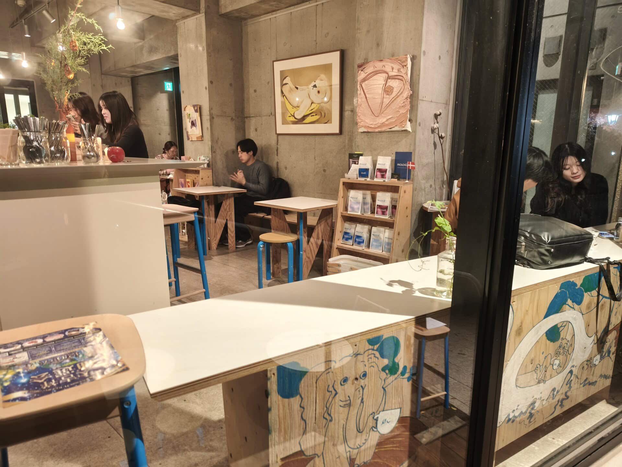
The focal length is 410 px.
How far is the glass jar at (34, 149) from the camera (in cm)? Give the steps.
Edge pixels: (34, 131), (34, 164)
Physical size ~ 14.0 cm
Size in pixels = 164 - 131 = 33 px
Distance = focal length * physical size / size in pixels = 410 * 14.0 / 33 = 173.9 cm
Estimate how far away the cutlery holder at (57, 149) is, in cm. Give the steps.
Edge pixels: (58, 133), (58, 163)
Physical size ~ 13.7 cm
Size in pixels = 163 - 133 = 30 px
Distance = focal length * physical size / size in pixels = 410 * 13.7 / 30 = 187.2 cm
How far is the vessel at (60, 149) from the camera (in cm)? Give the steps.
Edge pixels: (58, 133), (58, 163)
Physical size ~ 13.6 cm
Size in pixels = 163 - 133 = 30 px
Distance = focal length * physical size / size in pixels = 410 * 13.6 / 30 = 185.9 cm
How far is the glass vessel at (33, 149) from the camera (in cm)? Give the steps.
Edge pixels: (33, 131), (33, 164)
Physical size ~ 14.0 cm
Size in pixels = 164 - 131 = 33 px
Distance = focal length * physical size / size in pixels = 410 * 14.0 / 33 = 173.9 cm
